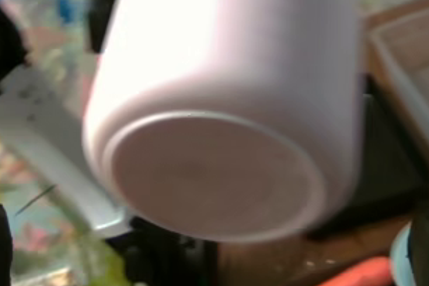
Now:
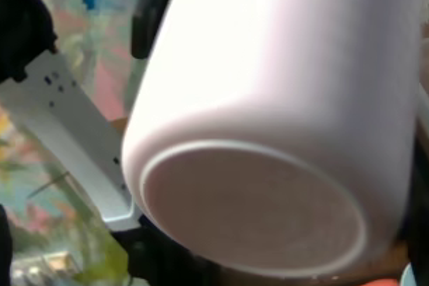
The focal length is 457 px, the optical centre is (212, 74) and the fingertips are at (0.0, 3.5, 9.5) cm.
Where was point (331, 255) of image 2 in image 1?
[290, 213]
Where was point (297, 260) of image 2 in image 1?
[262, 222]
